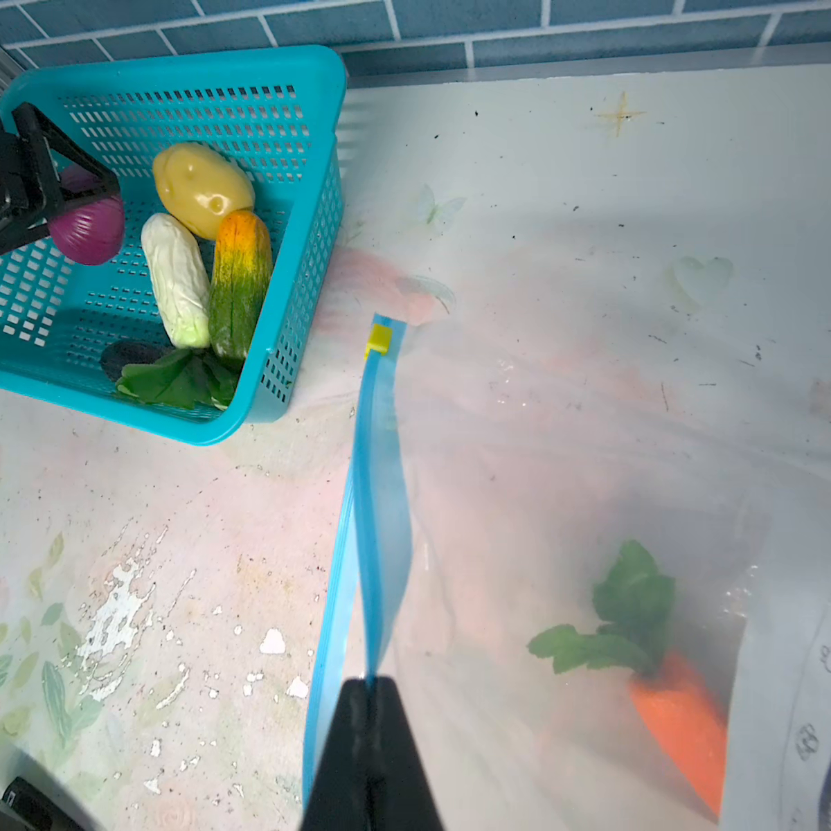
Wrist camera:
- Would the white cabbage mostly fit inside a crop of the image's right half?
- no
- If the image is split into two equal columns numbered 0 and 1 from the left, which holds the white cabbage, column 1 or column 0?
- column 0
